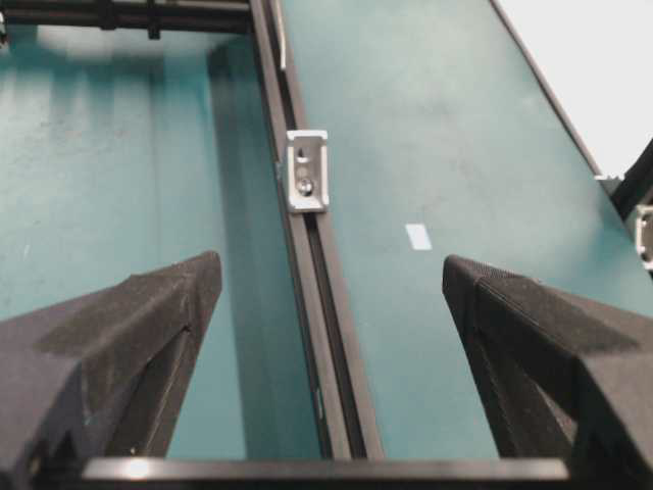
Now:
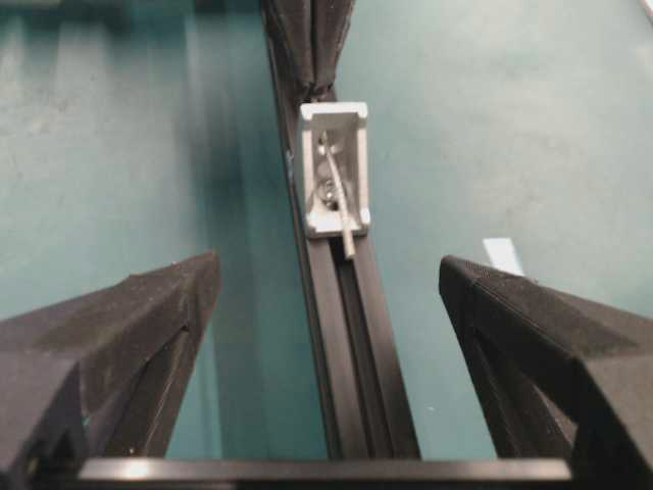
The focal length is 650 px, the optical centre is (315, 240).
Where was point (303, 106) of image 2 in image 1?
[288, 131]
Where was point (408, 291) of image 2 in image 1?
[354, 255]
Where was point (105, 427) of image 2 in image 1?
on the gripper
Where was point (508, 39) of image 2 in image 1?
[431, 89]
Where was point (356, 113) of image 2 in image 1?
[321, 137]
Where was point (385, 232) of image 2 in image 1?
[339, 218]
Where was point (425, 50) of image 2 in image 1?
[371, 96]
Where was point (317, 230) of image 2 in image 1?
[296, 207]
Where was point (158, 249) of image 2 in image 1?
[189, 224]
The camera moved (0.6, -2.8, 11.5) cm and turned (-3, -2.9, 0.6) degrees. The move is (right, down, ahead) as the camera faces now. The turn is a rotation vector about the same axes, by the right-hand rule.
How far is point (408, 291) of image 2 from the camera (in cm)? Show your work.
In image 1: (354, 255)
Lens distortion: small
Without the rotation = (354, 255) rotated by (3, 2.9, -0.6) degrees = (387, 220)
Shift in y = 220 - 291 = -71 px
Pixels from centre = 220 - 240 = -20 px
Depth = (focal length * move down - pixels from centre * move ahead) / shift = (650 * (-2.8) - (-20) * 11.5) / (-71) = (-1820 - (-230)) / (-71) = -1590 / (-71) = 22.4 cm
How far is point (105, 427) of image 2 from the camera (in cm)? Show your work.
In image 1: it moves with the camera, so can't triangulate
Depth by eye: about 12.5 cm
